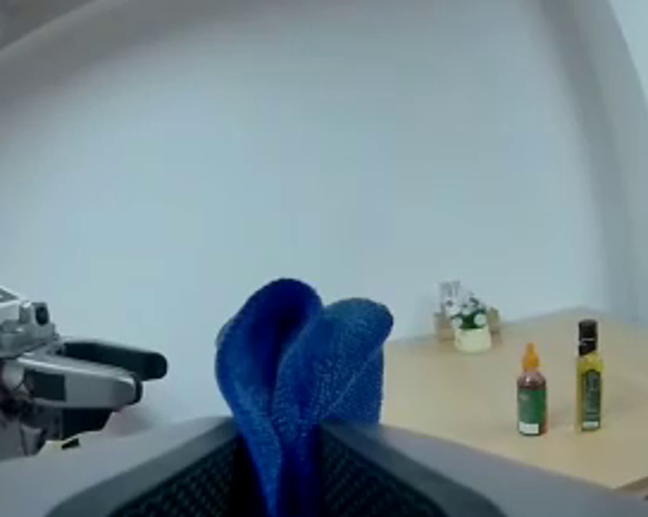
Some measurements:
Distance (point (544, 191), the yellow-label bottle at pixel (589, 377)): 1.0 meters
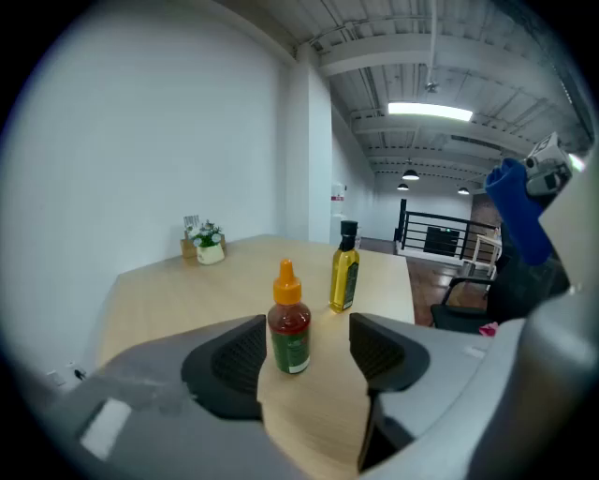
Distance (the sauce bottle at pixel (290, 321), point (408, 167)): 5.8 meters
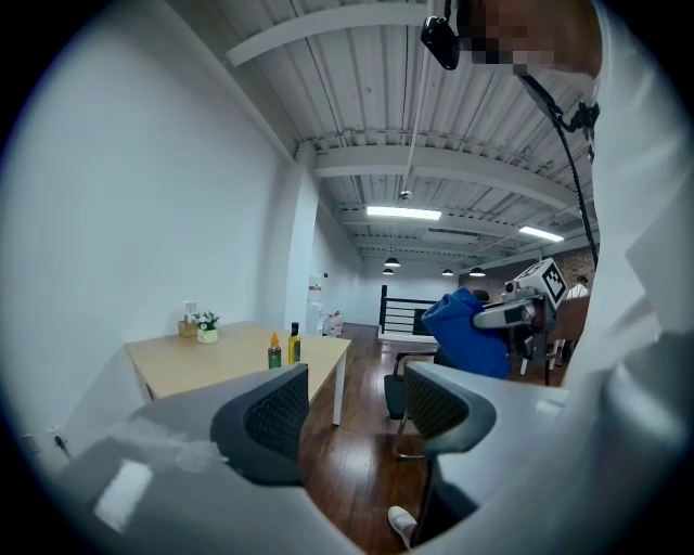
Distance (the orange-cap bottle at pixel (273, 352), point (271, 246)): 1.4 meters
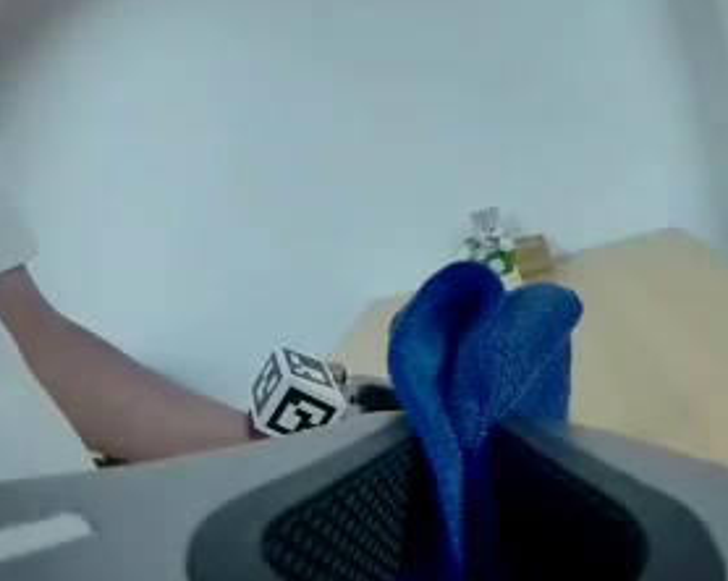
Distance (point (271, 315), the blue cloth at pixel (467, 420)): 1.4 meters
